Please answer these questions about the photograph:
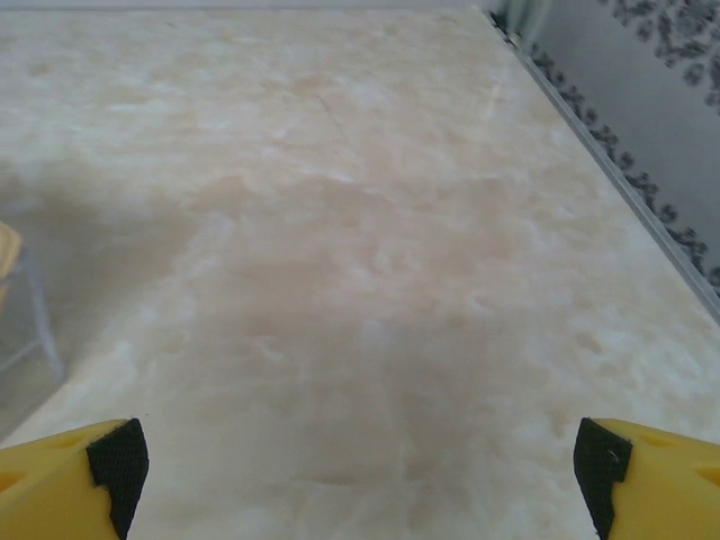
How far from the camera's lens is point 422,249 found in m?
0.25

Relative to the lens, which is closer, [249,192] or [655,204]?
[249,192]

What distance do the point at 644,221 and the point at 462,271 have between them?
0.435ft

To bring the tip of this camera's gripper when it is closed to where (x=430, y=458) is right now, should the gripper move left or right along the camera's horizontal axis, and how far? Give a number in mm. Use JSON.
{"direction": "right", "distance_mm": 28}

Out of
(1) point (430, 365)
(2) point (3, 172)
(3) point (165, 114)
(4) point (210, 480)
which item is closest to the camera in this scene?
(4) point (210, 480)

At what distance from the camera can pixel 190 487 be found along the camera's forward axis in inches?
6.61

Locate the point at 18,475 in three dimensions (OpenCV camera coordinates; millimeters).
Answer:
(-54, 32, 69)

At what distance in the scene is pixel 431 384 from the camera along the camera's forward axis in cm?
20.2

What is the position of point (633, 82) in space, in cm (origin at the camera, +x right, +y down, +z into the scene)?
(21.9, -15.4, 35.0)

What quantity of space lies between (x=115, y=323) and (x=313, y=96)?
206 millimetres

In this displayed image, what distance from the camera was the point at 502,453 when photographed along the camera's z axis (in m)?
0.19

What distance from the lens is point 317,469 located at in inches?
6.94

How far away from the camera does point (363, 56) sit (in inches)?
13.98

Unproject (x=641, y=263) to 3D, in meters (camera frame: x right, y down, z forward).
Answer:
(0.165, -0.006, 0.258)

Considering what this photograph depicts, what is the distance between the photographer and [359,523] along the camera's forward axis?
16.7 centimetres

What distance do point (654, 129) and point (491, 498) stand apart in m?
0.31

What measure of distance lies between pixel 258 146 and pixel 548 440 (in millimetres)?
231

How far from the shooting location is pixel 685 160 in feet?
1.04

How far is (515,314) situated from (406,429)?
8.5 cm

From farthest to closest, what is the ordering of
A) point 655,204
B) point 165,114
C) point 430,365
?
point 655,204 > point 165,114 > point 430,365

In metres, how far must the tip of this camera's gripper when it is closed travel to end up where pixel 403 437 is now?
0.10

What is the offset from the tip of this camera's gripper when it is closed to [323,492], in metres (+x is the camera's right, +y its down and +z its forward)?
(-0.015, 0.049, 0.078)

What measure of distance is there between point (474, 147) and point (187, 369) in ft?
0.75

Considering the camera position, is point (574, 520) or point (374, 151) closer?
point (574, 520)

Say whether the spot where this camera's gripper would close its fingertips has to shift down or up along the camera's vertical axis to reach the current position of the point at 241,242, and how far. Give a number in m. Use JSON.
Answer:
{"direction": "up", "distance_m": 0.053}

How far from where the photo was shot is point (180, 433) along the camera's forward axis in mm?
179

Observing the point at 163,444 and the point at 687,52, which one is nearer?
the point at 163,444
